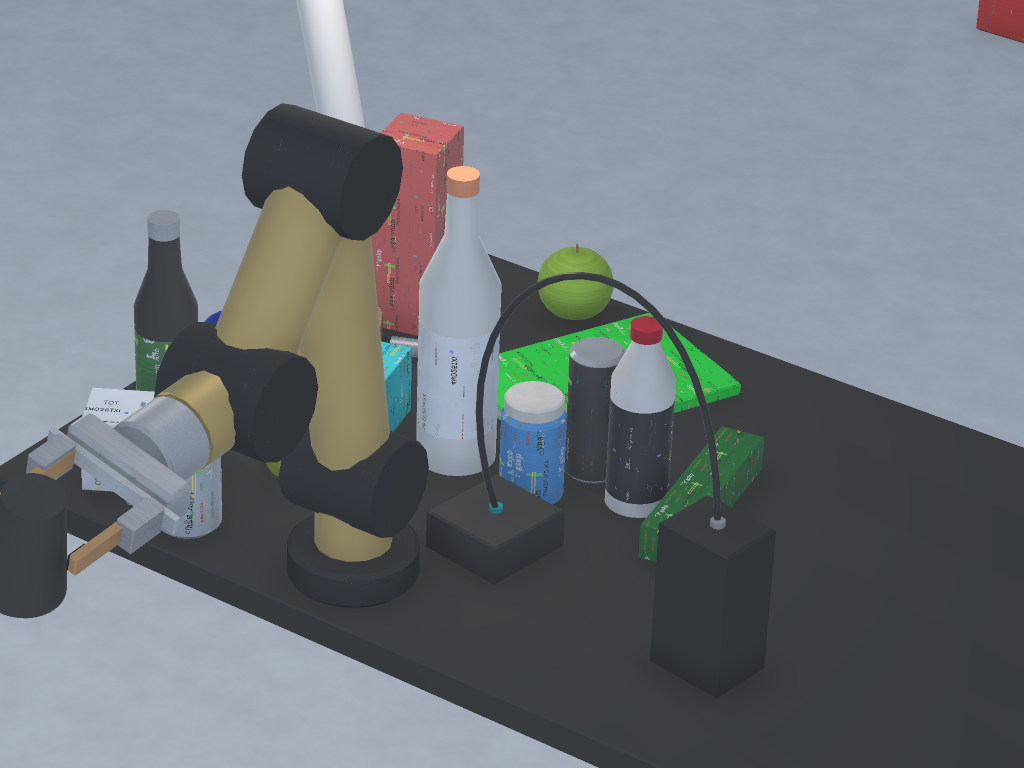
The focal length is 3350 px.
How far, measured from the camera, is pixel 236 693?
3.874m

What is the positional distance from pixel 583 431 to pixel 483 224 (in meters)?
1.776

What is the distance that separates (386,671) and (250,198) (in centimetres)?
45.0

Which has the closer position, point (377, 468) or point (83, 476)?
point (377, 468)

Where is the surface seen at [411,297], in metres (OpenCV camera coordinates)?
(-0.101, -0.087, 3.362)

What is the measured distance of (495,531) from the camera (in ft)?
9.862

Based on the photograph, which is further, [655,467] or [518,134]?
[518,134]

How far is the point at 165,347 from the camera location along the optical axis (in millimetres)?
3132

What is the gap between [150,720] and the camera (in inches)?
150.56

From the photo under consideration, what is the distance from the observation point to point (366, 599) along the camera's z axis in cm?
296.1

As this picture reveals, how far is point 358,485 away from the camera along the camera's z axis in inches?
114.40

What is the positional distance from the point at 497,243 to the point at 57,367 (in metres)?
0.702

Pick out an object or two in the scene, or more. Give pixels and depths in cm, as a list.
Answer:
- jar [534,439]: 306.6 cm
- cup [32,546]: 252.6 cm

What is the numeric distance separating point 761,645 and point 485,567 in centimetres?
27.2

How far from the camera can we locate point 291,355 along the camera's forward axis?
269.7 centimetres

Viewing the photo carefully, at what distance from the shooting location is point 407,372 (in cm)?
322.5

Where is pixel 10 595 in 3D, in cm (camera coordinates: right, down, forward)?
(-38.3, 16.1, 255.6)

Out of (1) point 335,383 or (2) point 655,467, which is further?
(2) point 655,467
